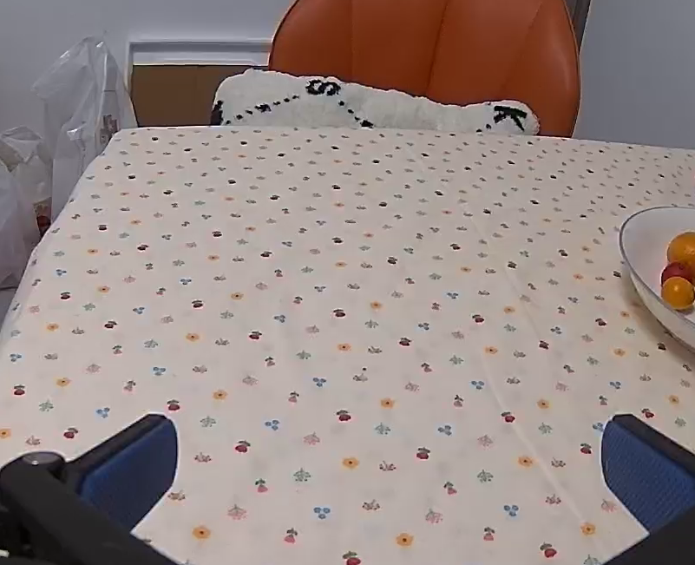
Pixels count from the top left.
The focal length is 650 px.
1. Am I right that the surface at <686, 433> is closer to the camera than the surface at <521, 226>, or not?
yes
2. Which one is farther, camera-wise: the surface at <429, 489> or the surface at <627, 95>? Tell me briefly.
It would be the surface at <627, 95>.
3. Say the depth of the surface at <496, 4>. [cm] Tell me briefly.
Close to 91cm.
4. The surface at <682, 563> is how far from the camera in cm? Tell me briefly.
6cm.
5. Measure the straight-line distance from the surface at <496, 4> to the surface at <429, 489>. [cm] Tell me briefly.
My estimate is 83cm.
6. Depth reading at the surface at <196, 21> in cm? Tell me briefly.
Estimated at 169cm.
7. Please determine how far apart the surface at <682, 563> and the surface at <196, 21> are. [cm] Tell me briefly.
Somewhere around 186cm.
